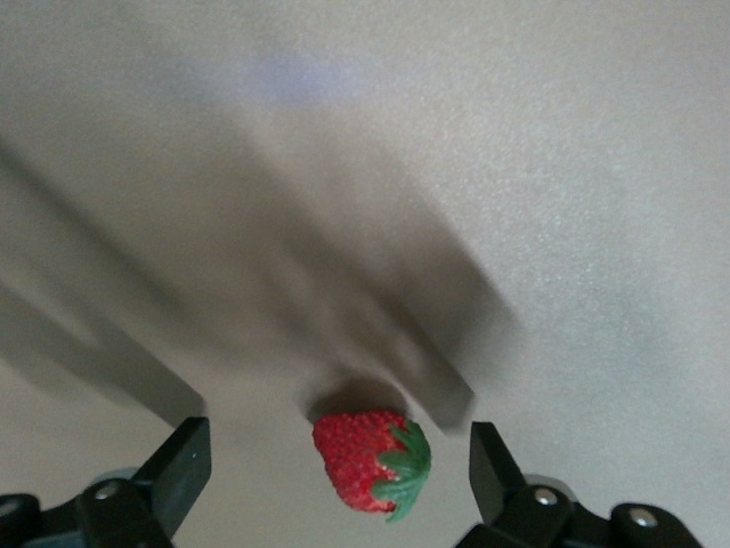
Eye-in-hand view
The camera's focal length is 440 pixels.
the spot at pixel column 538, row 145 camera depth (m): 0.111
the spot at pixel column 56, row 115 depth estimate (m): 0.105
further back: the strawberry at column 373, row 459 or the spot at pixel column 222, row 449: spot at pixel column 222, row 449
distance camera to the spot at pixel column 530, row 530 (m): 0.091
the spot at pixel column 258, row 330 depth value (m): 0.134
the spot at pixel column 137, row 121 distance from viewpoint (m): 0.106
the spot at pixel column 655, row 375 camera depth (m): 0.145
